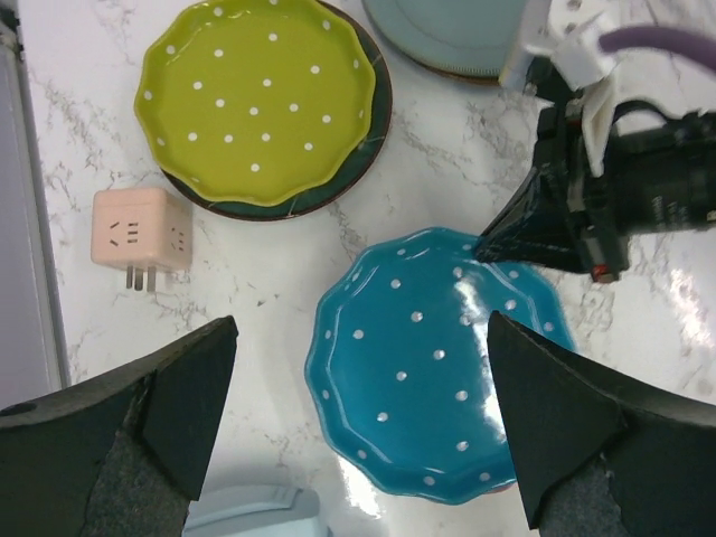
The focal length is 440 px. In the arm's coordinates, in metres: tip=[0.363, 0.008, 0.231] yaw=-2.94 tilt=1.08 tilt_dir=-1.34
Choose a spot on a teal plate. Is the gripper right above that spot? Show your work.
Teal plate: pixel (398, 377)
Where the gripper would land: (377, 343)
Offset right in the picture ~ 0.016 m
Offset up in the picture ~ -0.026 m
Picture right, in the arm's axes = (cos(yaw), sin(yaw)) = (cos(-2.94), sin(-2.94)) = (-0.980, -0.200)
Picture up, in the arm's axes = (-sin(yaw), cos(yaw)) = (0.200, -0.980)
Move = offset right * picture right + offset up * picture up = 0.016 * (-0.980, -0.200) + (-0.026) * (0.200, -0.980) = (-0.021, 0.022) m
New position = tip + move = (0.363, 0.008) + (-0.021, 0.022) = (0.342, 0.030) m
Length of the move = sqrt((-0.021)**2 + 0.022**2) = 0.030 m
Lined up (within 0.02 m)? 0.030 >= 0.02, so no
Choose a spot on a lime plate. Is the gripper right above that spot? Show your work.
Lime plate: pixel (254, 94)
Where the gripper would land: (377, 343)
Offset right in the picture ~ -0.103 m
Offset up in the picture ~ 0.211 m
Picture right, in the arm's axes = (cos(yaw), sin(yaw)) = (cos(-2.94), sin(-2.94)) = (-0.980, -0.200)
Picture up, in the arm's axes = (-sin(yaw), cos(yaw)) = (0.200, -0.980)
Move = offset right * picture right + offset up * picture up = -0.103 * (-0.980, -0.200) + 0.211 * (0.200, -0.980) = (0.143, -0.186) m
New position = tip + move = (0.363, 0.008) + (0.143, -0.186) = (0.506, -0.178) m
Length of the move = sqrt(0.143**2 + (-0.186)**2) = 0.235 m
Lined up (within 0.02 m)? 0.235 >= 0.02, so no
